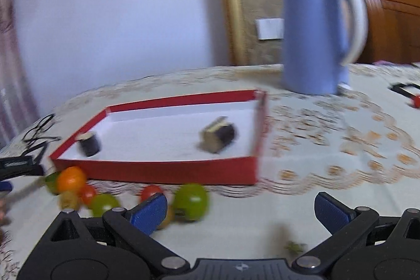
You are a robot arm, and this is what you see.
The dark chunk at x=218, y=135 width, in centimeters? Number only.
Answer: 3.3
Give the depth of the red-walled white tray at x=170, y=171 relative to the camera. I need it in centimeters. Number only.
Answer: 22.9
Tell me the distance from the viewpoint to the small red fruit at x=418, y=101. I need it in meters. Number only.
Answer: 0.328
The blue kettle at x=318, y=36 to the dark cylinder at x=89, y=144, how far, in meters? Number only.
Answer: 0.431
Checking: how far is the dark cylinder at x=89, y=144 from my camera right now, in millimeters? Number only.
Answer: 304
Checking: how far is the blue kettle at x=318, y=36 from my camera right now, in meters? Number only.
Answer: 0.375
